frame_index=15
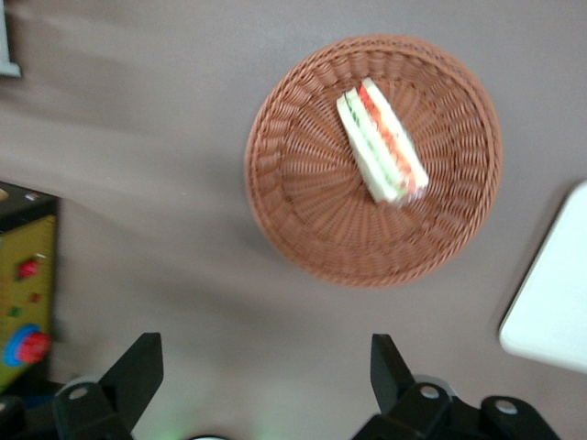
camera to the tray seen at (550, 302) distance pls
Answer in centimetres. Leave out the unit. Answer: 51
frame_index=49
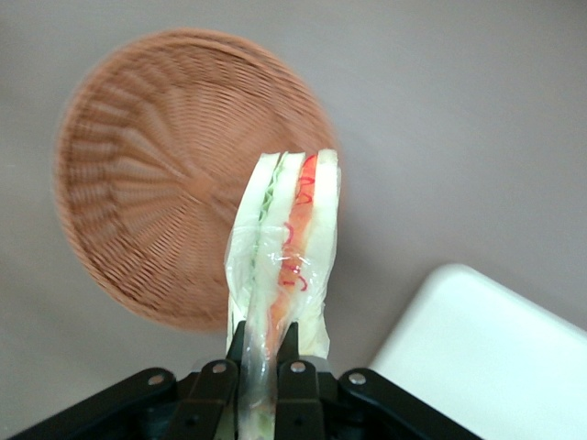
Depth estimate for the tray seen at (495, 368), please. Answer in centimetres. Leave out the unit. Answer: 39
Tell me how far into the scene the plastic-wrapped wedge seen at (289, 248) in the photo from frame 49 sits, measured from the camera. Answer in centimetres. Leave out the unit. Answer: 15
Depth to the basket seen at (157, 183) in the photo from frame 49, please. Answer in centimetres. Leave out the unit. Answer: 39
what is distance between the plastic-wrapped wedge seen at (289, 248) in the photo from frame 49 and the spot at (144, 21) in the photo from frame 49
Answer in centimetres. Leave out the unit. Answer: 36
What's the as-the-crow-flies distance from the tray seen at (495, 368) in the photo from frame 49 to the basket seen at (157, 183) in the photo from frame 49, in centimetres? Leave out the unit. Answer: 43
